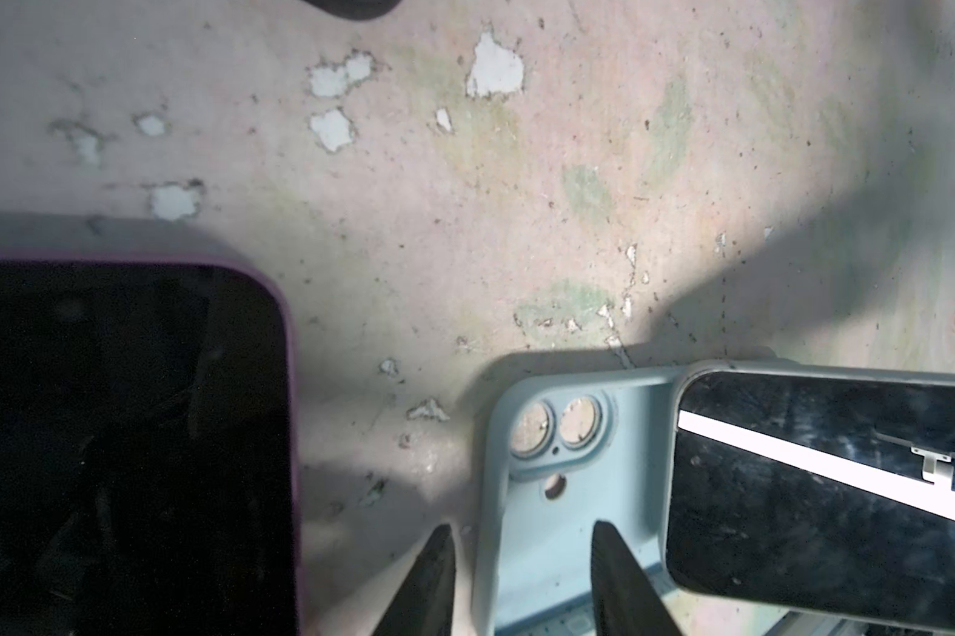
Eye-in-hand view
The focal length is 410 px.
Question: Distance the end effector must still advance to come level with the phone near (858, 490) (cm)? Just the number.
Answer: 1.7

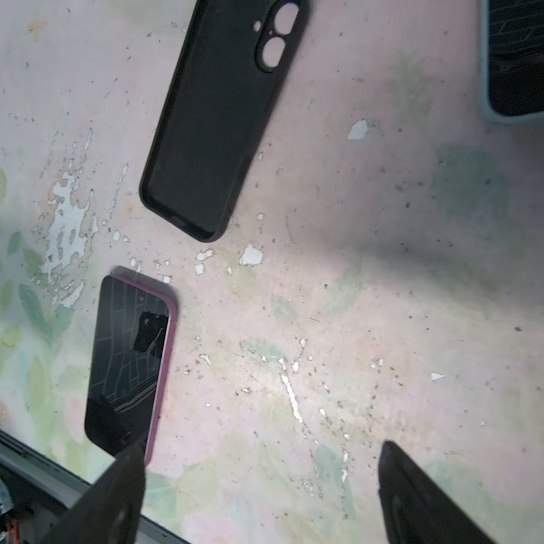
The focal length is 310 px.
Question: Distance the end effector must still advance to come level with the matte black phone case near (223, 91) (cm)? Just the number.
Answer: 17.0

